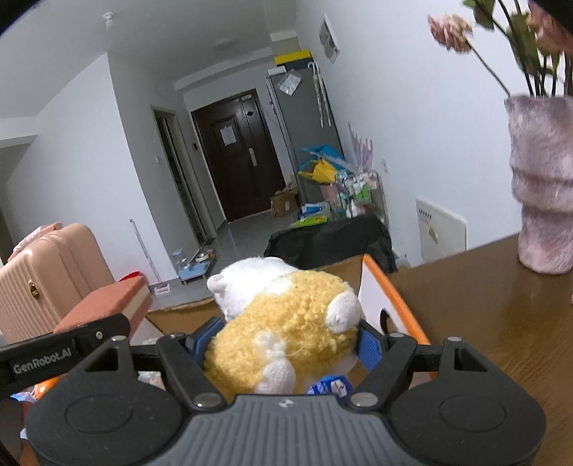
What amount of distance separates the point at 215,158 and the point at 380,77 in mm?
3690

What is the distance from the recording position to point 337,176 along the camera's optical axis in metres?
1.98

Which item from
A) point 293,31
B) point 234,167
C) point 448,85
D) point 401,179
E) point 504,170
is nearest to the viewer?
point 504,170

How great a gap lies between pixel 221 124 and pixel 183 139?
0.82 metres

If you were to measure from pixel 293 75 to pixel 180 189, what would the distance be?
2006 mm

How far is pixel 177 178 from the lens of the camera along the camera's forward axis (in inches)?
126.44

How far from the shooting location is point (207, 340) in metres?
0.11

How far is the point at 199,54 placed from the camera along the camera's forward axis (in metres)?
2.76

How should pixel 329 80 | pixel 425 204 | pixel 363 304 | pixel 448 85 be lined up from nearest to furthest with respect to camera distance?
1. pixel 363 304
2. pixel 448 85
3. pixel 425 204
4. pixel 329 80

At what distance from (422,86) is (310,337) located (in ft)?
3.44

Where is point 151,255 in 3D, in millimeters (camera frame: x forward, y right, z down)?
(2506, -1400, -32)

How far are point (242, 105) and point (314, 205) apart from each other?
8.415ft

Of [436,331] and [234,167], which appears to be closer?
[436,331]

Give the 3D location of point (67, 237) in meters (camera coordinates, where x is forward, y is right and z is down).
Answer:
(0.298, -0.329, -0.033)

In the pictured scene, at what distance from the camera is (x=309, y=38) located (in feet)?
6.56

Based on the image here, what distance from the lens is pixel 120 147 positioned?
2.05 metres

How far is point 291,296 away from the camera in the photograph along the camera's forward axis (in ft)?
0.39

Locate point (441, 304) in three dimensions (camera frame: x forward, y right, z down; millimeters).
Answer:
(286, 190, 56)

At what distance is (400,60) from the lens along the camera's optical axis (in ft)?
2.57

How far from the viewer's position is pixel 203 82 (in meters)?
3.58

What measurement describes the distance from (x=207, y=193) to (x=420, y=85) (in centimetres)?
380.7

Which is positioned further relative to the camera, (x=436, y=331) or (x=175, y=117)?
(x=175, y=117)

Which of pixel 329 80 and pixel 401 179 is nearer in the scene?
pixel 401 179
